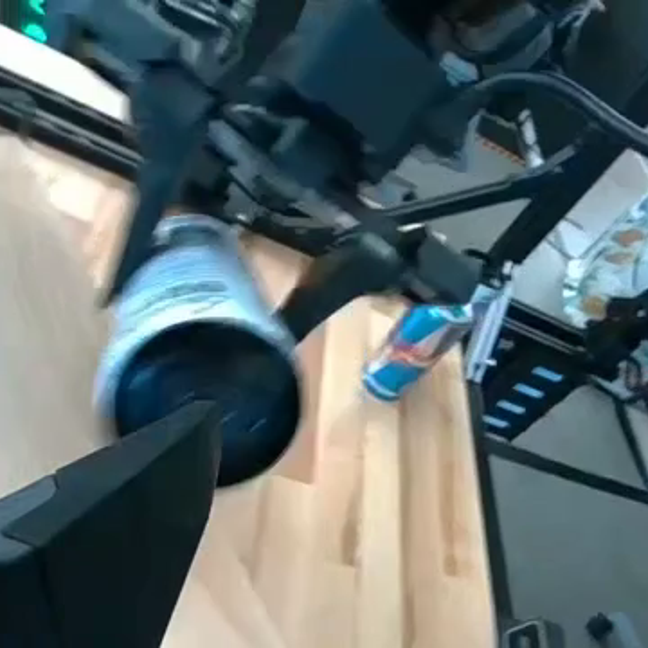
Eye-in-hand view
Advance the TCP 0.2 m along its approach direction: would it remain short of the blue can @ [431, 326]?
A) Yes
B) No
A
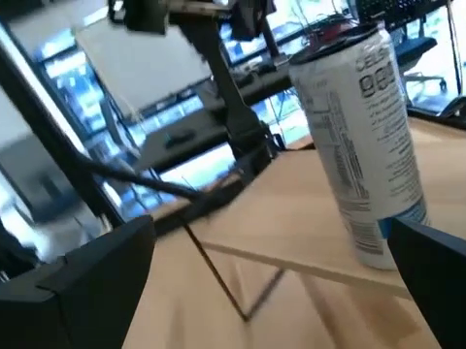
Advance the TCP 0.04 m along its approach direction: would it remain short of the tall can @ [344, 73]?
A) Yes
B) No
A
